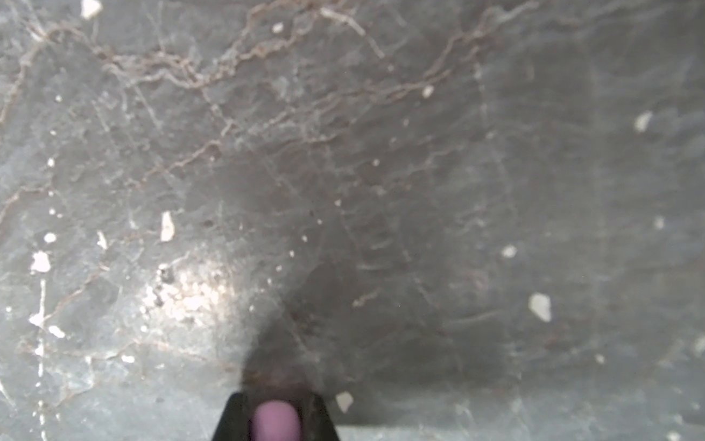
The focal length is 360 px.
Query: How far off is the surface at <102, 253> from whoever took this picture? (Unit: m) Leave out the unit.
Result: 0.079
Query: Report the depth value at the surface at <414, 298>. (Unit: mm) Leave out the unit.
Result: 88
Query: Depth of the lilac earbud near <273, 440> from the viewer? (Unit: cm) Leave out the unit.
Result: 8.6
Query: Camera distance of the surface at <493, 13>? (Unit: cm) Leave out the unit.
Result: 6.9
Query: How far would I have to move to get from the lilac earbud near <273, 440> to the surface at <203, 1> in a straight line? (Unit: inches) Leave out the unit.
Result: 3.6
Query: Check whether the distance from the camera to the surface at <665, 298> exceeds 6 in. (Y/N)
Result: N
